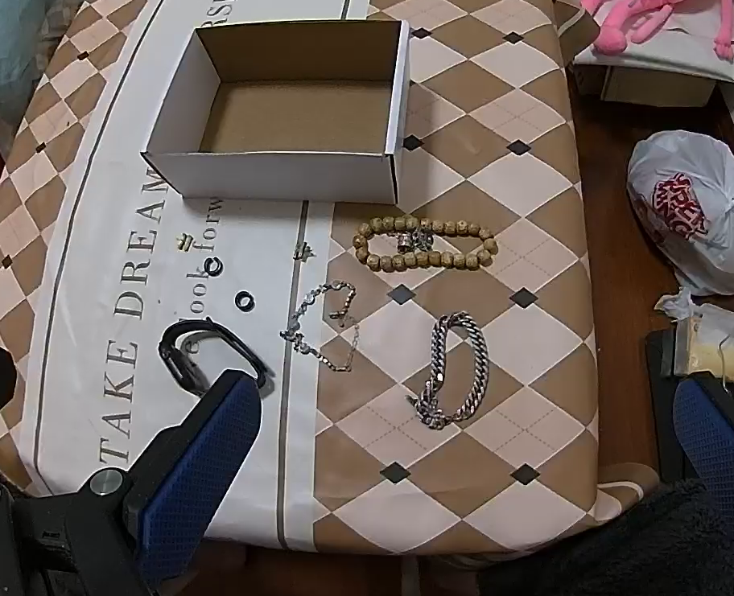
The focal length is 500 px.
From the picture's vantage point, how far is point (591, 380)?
31.0cm

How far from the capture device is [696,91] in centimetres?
69.1

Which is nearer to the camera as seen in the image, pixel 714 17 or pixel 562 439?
pixel 562 439

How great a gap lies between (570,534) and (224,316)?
0.282 metres

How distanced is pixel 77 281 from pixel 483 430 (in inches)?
13.48

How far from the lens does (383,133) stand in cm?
37.3

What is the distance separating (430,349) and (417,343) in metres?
0.010

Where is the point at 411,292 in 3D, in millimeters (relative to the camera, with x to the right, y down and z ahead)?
(30, -4, 339)

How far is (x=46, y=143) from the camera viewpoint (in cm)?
42.0

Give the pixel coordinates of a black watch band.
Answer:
(212, 347)

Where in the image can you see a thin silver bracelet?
[326, 321]

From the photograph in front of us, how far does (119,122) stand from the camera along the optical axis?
0.413 m

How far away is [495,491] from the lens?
29.9 cm

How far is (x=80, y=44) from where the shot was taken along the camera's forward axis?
45.6 centimetres

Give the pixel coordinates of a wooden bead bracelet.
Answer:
[426, 242]

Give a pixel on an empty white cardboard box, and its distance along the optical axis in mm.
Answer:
(278, 173), 326 mm

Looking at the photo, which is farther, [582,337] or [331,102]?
[331,102]

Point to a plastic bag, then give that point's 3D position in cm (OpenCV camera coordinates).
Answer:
(698, 210), at (46.6, -11.5, 58.1)

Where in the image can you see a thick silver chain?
(459, 371)

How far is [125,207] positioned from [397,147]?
9.65 inches

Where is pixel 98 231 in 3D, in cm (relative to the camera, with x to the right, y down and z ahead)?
(-23.6, -4.9, 38.5)

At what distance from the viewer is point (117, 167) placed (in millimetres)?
399

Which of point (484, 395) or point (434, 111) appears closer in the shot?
point (484, 395)
